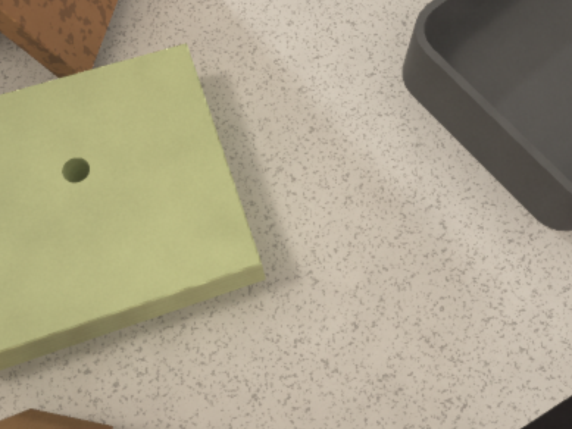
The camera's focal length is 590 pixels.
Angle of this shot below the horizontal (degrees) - 71°
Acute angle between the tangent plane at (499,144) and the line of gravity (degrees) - 0°
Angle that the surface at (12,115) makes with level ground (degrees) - 0°
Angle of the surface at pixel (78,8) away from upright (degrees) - 22°
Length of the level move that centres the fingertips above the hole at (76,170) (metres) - 0.10 m
